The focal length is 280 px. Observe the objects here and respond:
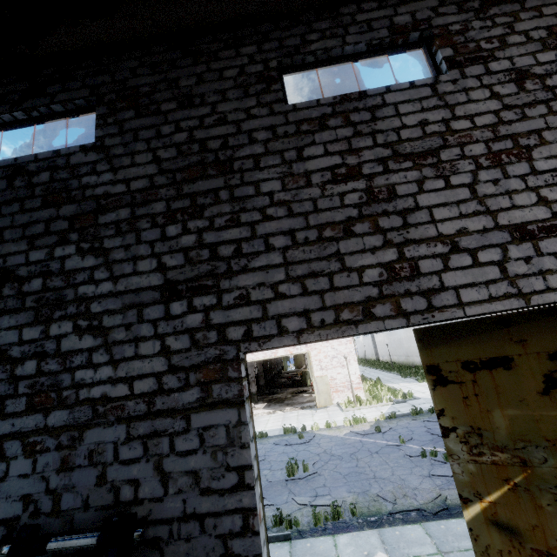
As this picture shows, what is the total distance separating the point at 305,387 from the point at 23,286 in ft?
101

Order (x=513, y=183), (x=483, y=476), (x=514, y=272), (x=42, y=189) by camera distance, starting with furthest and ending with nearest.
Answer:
(x=42, y=189) → (x=483, y=476) → (x=513, y=183) → (x=514, y=272)

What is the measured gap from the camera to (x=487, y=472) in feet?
15.0

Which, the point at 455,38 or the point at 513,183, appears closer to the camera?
the point at 513,183

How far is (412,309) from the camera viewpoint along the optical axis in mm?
3910

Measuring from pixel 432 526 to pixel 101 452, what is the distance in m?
7.08

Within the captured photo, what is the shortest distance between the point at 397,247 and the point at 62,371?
5.26 m

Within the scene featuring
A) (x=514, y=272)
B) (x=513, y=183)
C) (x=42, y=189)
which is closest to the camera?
(x=514, y=272)

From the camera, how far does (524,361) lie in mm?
4488

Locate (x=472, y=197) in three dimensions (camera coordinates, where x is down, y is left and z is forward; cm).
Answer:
(-124, -296, 425)

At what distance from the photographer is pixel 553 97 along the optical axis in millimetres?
4574

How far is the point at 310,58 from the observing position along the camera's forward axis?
17.4ft

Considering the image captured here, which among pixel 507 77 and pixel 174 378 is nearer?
pixel 174 378

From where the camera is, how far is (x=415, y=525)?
6352mm

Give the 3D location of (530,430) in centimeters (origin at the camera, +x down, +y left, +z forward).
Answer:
(237, -393, 434)

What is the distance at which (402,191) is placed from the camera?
4367 millimetres

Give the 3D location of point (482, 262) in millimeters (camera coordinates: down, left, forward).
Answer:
(-231, -2928, 3996)

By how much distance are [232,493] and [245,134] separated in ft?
17.8

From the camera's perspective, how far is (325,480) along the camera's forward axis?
9.14 metres

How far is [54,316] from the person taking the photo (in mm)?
4301

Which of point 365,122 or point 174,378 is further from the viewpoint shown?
point 365,122

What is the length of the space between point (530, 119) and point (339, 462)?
36.9 ft

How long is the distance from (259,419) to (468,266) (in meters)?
19.0
